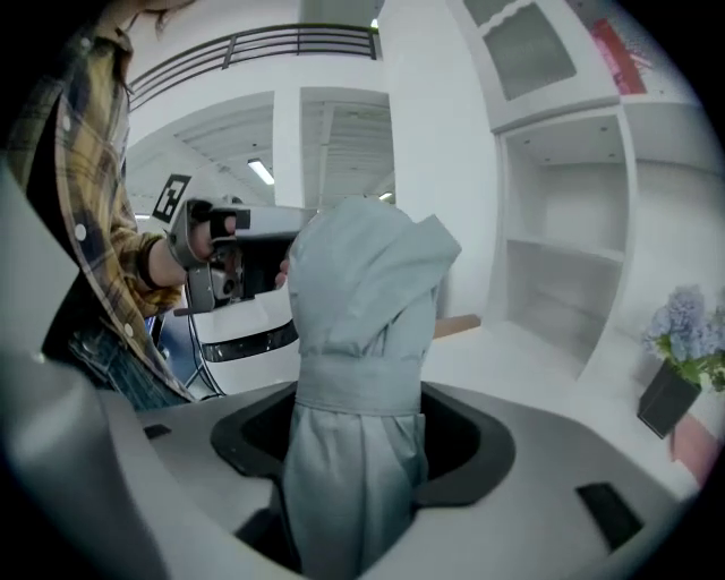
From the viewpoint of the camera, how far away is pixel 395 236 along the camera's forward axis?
0.089 meters

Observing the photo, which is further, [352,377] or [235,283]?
[235,283]

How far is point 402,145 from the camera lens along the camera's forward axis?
103.7cm

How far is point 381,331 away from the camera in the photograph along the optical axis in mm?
81

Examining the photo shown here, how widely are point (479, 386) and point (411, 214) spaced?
3.793 feet

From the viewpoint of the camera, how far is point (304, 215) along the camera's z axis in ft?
0.466

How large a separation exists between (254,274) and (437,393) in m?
0.205

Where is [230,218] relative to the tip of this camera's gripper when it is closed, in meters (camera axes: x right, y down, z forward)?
(-0.119, -0.125, 0.024)

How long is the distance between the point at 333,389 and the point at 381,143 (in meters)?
3.168

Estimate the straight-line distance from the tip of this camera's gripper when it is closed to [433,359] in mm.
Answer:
284

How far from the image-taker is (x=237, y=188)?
295.7 cm

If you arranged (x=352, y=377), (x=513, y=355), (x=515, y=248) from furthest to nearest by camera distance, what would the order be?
1. (x=515, y=248)
2. (x=513, y=355)
3. (x=352, y=377)

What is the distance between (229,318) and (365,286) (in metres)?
0.725

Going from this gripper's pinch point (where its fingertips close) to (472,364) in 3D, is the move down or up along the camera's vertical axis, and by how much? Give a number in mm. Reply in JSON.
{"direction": "down", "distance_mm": 92}

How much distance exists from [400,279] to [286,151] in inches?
60.41

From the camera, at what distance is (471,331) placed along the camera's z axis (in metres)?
0.408

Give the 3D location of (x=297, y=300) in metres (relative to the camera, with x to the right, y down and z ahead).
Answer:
(-0.038, 0.004, 0.095)

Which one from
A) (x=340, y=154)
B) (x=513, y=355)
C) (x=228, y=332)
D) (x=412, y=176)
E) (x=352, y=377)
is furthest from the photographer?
(x=340, y=154)

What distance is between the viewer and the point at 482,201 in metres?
0.565

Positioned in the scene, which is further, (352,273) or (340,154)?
(340,154)

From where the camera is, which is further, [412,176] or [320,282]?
[412,176]

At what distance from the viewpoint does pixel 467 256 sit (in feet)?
2.318

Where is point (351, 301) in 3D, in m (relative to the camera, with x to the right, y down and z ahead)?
(-0.005, 0.004, 0.083)

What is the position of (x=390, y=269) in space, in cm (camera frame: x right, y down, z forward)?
(1.4, -1.2, 8.5)

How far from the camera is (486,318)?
0.404 m

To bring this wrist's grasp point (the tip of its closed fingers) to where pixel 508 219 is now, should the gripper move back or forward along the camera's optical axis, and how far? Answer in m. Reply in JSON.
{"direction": "forward", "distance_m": 0.196}

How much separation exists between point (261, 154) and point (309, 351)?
3315mm
